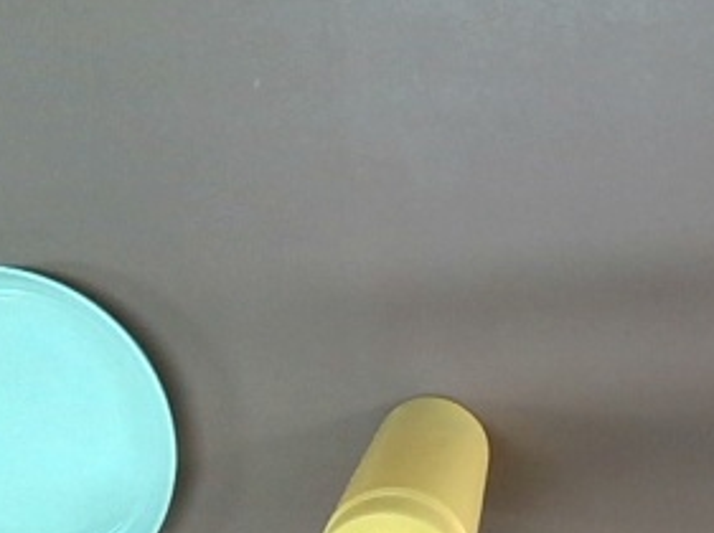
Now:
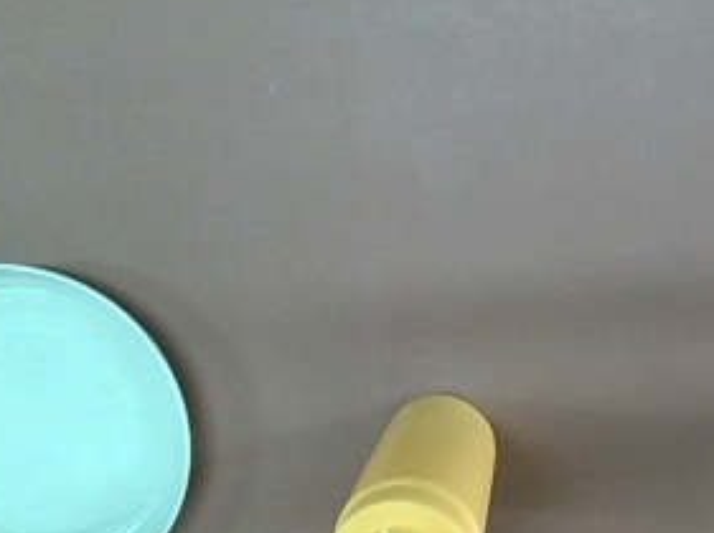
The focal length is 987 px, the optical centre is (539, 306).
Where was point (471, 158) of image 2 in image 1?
[462, 154]
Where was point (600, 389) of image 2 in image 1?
[596, 391]
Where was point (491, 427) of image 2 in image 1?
[484, 429]
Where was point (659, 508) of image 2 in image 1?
[656, 513]
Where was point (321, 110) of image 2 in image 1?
[308, 105]
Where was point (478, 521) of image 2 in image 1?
[469, 531]
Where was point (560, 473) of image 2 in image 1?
[555, 477]
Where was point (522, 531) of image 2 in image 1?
out of view
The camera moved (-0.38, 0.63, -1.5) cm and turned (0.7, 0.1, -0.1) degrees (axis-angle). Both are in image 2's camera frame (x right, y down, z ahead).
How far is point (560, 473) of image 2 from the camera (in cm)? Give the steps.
In image 1: (555, 477)
Lens distortion: small
Corrected for the turn = (555, 477) rotated by (-0.7, -0.1, 0.1) degrees = (553, 489)
Shift in y = 489 - 473 = 16 px
Pixels from centre = 489 - 306 = 183 px
Depth = (focal length × move down - pixels from centre × move ahead) / shift = (987 × 0.63 - 183 × (-1.5)) / 16 = (621.81 - (-274.5)) / 16 = 896.31 / 16 = 56.0 cm
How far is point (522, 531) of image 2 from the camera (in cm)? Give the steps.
In image 1: out of view, so can't triangulate
Estimated depth ≈ 57.7 cm
